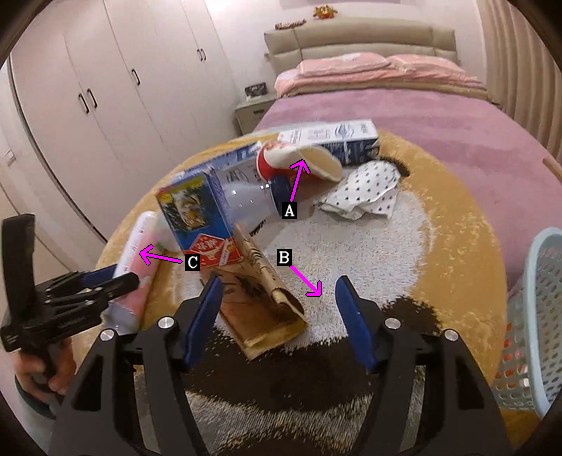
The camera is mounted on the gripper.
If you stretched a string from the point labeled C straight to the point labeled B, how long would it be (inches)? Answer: 7.6 inches
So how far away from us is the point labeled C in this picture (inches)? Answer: 8.0 inches
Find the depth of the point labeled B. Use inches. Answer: 6.4 inches
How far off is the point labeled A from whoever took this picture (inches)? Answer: 7.1 inches
